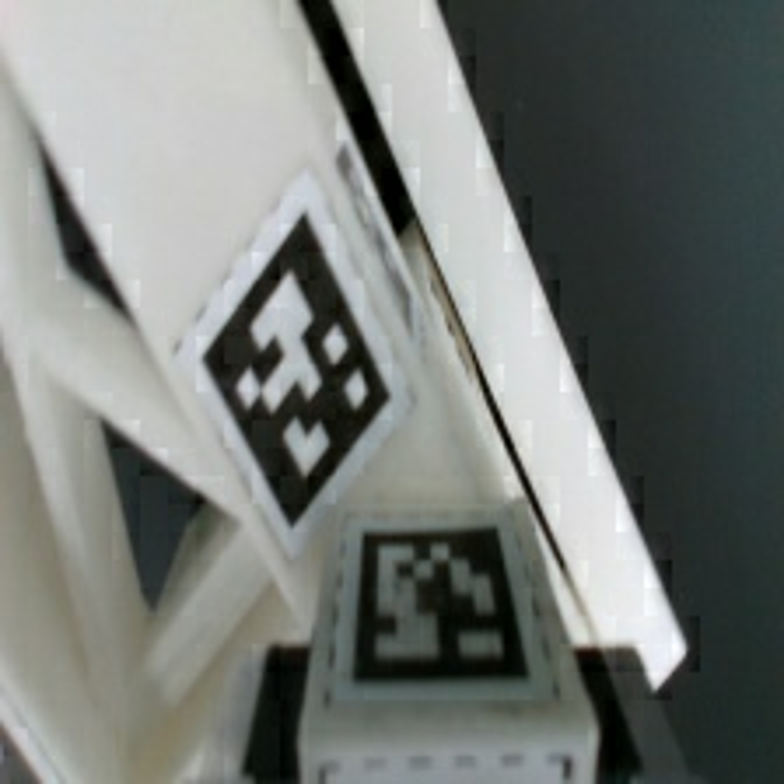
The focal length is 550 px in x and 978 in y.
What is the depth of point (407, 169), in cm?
14.4
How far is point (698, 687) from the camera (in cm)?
21.2
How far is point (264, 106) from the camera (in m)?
0.075
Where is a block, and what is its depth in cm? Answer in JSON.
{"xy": [442, 652], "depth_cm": 6.4}
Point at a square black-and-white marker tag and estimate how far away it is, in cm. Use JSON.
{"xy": [292, 362], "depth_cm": 8.1}
